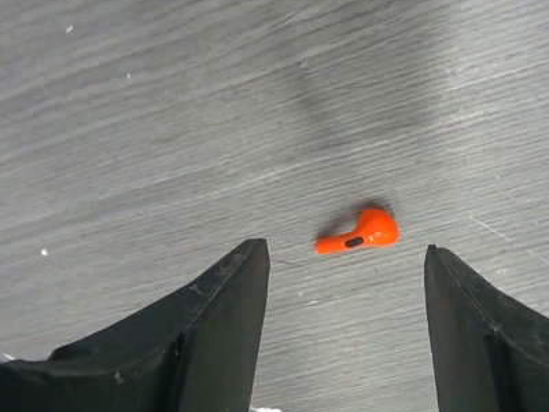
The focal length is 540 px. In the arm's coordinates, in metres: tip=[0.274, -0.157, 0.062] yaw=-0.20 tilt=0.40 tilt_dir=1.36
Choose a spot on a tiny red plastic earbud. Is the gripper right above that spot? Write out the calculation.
Tiny red plastic earbud: at (361, 231)
Spot straight below the gripper: (345, 173)
Error right in the picture ≈ 0.006 m
Error up in the picture ≈ -0.019 m
Picture right, in the arm's axes = (cos(yaw), sin(yaw)) = (cos(-0.20), sin(-0.20)) = (0.980, -0.199)
Picture up, in the arm's axes = (-sin(yaw), cos(yaw)) = (0.199, 0.980)
Move = error right × picture right + error up × picture up = 0.006 × (0.980, -0.199) + (-0.019) × (0.199, 0.980) = (0.002, -0.020) m
New position = tip + move = (0.274, -0.157) + (0.002, -0.020) = (0.276, -0.177) m
Distance to move = √(0.002² + (-0.020)²) = 0.02010 m
Lined up (within 0.02 m)? 0.02010 ≥ 0.02, so no
